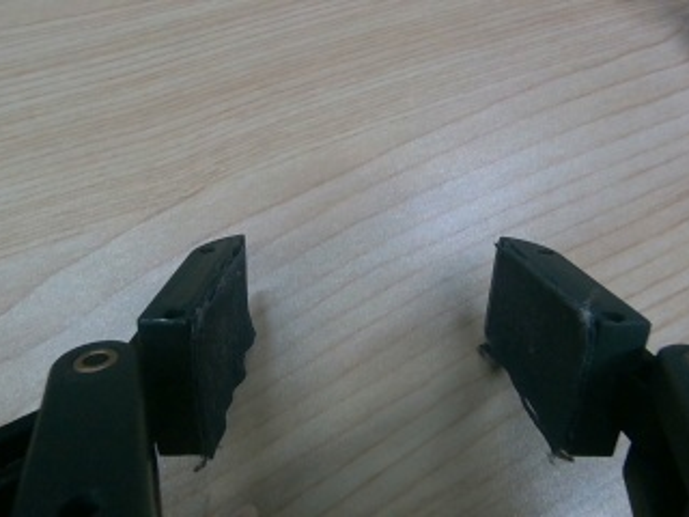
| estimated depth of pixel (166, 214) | 12.0 cm |
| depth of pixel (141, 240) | 11.7 cm |
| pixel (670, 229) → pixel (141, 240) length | 13.6 cm |
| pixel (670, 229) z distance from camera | 12.3 cm |
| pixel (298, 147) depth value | 13.0 cm |
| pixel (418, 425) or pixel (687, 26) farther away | Pixel (687, 26) |
